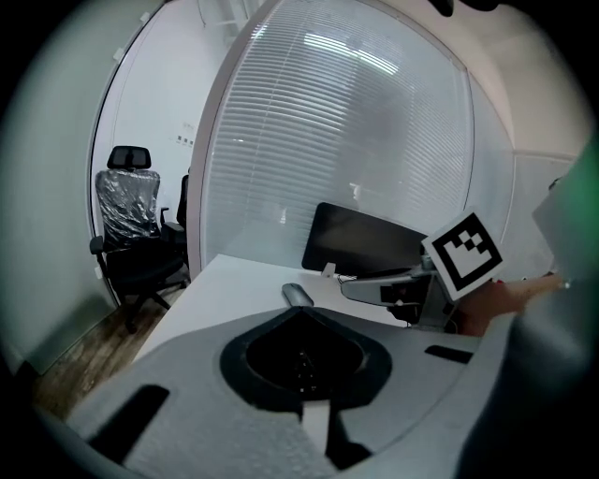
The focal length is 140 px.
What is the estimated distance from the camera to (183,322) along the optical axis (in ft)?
0.666

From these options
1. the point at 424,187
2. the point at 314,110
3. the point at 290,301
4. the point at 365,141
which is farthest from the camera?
the point at 424,187

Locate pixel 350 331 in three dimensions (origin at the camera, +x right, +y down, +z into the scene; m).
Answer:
(0.028, 0.051, 0.066)

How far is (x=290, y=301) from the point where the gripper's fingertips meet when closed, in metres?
0.246

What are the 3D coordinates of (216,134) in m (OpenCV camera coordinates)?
(-0.272, -0.342, 0.361)

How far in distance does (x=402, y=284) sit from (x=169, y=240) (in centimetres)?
139.3

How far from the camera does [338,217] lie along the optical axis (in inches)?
17.20

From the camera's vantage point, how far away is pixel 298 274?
47.9 centimetres

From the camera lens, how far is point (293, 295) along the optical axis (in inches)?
13.69

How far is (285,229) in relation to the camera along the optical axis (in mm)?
483

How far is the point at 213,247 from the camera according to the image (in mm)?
479

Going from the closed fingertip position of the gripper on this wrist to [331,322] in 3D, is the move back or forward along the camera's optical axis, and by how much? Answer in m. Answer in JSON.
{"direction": "back", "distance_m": 0.031}

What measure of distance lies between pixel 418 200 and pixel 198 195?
0.851 meters

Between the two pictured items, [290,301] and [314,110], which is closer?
[290,301]

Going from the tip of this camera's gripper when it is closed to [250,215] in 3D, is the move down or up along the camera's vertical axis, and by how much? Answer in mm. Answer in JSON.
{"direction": "up", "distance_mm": 130}

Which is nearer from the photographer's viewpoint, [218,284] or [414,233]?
[218,284]

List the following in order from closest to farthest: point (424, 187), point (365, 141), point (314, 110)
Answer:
point (314, 110), point (365, 141), point (424, 187)

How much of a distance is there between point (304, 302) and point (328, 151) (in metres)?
0.461

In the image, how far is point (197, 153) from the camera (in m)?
0.353

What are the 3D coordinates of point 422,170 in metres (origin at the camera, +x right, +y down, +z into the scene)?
(0.522, -0.289, 0.455)

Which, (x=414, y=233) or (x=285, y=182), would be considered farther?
(x=414, y=233)

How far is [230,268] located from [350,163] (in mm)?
525

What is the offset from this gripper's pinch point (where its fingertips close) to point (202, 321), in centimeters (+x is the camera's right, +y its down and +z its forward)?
(-19.9, 11.0, 11.3)

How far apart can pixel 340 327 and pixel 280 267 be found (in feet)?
1.448

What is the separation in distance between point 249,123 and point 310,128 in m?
0.197

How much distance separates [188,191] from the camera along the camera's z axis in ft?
1.266

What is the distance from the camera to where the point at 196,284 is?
0.994 feet
